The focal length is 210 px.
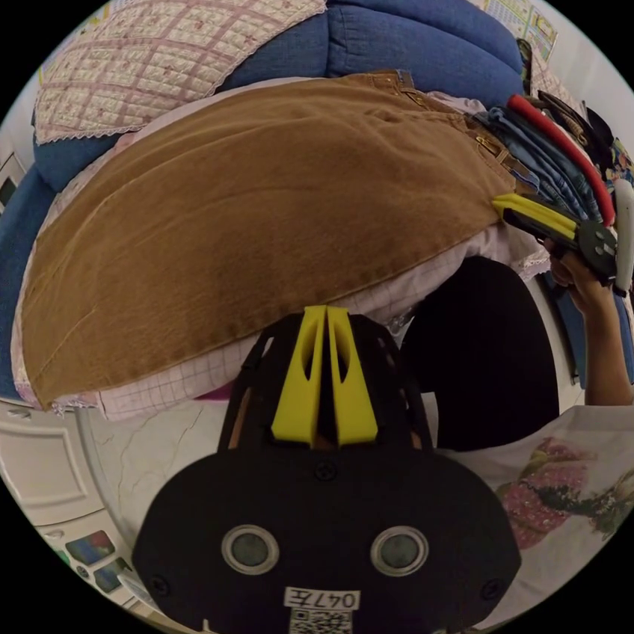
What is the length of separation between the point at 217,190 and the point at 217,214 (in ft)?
0.186

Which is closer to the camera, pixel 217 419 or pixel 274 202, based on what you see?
pixel 274 202

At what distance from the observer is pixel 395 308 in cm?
28.9

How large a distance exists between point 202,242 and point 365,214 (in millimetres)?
257

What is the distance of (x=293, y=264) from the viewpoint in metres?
0.280

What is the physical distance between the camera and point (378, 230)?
0.290 metres

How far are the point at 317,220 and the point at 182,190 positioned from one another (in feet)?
0.890

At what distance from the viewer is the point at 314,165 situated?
31.3cm

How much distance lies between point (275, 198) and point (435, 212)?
0.893ft

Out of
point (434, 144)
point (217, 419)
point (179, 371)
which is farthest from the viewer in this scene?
point (217, 419)

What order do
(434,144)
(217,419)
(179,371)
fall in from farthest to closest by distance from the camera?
(217,419) → (434,144) → (179,371)

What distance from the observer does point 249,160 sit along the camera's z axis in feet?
1.027

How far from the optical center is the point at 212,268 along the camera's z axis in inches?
10.84

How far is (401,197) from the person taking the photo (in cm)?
30.2

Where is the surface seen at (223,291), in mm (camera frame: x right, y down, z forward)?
(-128, -34, 270)

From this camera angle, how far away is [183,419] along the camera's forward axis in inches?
37.47

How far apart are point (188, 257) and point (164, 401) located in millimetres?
220

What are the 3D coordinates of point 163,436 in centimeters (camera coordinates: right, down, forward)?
(-90.7, 70.2, 91.0)

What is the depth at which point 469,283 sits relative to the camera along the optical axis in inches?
12.15

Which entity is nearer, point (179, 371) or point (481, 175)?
point (179, 371)

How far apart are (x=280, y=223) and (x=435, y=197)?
0.924 feet

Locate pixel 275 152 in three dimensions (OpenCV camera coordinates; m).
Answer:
(-0.084, -0.308, 0.316)

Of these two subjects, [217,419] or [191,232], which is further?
[217,419]
